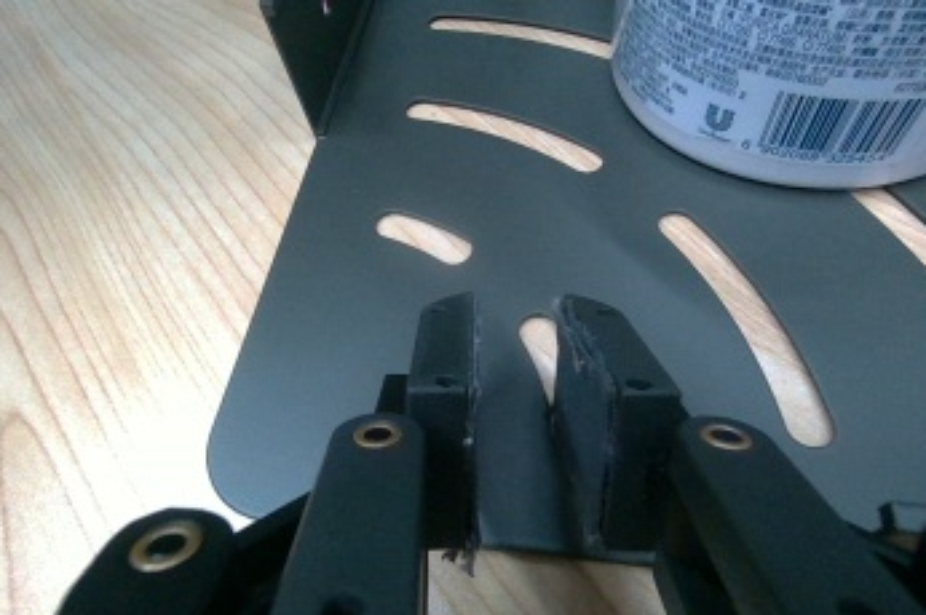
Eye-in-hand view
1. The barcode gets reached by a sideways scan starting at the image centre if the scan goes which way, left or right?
right
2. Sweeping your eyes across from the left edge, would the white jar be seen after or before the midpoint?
after
